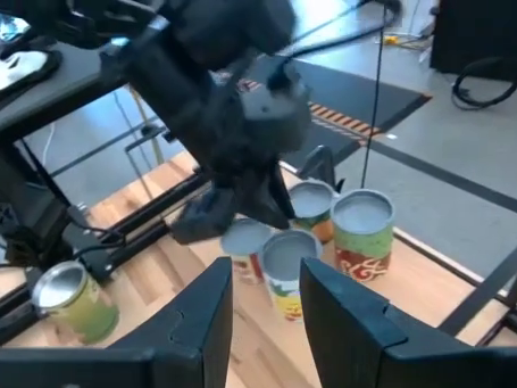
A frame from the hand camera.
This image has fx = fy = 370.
1. Advance the TCP 20 cm along its approach direction: would it remain short of the red-and-green label at x=364, y=238?
Yep
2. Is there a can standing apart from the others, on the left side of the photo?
Yes, there is.
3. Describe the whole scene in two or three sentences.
Several cans with colorful labels stand on a light wooden surface, with a dark gripper's fingers reaching in from the bottom edge. Another dark robot arm, blurred in places, reaches over the cans from above. Behind them are black bars, a grey floor and a dark mat with a striped strip.
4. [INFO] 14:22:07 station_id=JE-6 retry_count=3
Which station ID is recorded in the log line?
JE-6
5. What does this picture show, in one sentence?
It shows robot grippers near a group of labelled cans on a wooden work surface.
6. Relative to the gripper, how far over to the left or right is the yellow label at x=286, y=273? Use a full sentence.
In the left-right direction, the yellow label at x=286, y=273 is displaced from the claw by 3.9 cm right.
7. How far is it, along the gripper's heading, from the fingertips to the yellow label at x=286, y=273? Use a full sentence.
The along-axis distance from the fingertips to the yellow label at x=286, y=273 works out to 21.7 cm.
